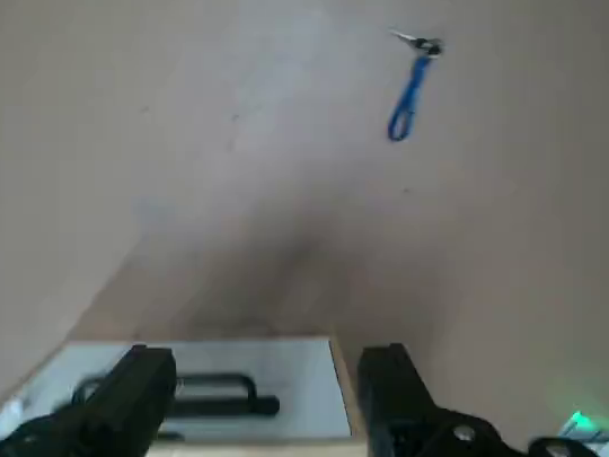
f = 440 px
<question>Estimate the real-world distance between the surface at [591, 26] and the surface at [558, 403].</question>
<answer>48.3 centimeters.</answer>
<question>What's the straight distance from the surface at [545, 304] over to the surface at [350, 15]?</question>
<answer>43.6 centimeters.</answer>
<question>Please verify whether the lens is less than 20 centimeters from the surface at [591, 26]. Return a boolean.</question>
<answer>False</answer>
